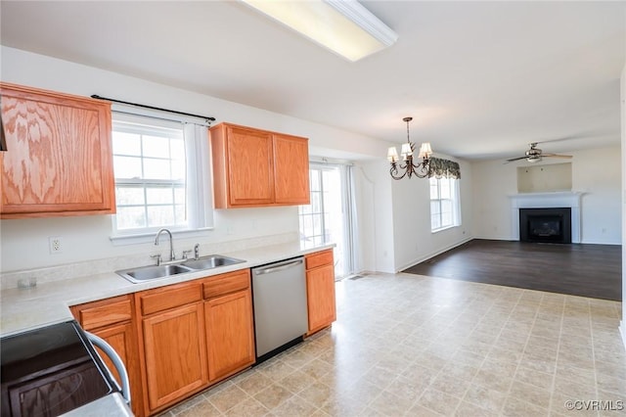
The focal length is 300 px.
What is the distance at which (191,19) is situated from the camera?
5.61 ft

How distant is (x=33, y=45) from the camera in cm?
192

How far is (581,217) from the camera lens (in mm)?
7809

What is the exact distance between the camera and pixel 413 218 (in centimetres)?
608

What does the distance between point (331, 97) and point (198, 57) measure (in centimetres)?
136

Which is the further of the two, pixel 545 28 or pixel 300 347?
pixel 300 347

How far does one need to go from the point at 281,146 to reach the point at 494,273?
4396 millimetres

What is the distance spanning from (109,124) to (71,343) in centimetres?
154

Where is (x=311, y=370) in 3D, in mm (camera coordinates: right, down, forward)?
(-12, 1338, 2471)

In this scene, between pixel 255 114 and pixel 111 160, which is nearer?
pixel 111 160

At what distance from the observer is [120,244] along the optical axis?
232 cm

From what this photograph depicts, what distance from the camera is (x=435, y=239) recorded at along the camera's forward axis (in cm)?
700

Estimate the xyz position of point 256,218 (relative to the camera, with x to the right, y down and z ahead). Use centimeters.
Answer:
(-62, 11, 330)

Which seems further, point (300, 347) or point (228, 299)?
point (300, 347)

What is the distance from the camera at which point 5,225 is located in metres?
1.90

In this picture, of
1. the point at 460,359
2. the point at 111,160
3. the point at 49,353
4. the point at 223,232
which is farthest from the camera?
the point at 223,232

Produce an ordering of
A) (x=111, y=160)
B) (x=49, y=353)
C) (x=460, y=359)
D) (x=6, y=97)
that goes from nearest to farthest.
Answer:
(x=49, y=353) → (x=6, y=97) → (x=111, y=160) → (x=460, y=359)

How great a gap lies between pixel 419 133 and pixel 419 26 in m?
3.21

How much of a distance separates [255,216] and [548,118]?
14.1 ft

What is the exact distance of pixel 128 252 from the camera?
7.72 ft

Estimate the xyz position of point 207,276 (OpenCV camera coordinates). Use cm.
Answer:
(-77, 50, 219)

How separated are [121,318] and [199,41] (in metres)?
1.80

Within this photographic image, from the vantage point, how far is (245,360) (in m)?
2.43
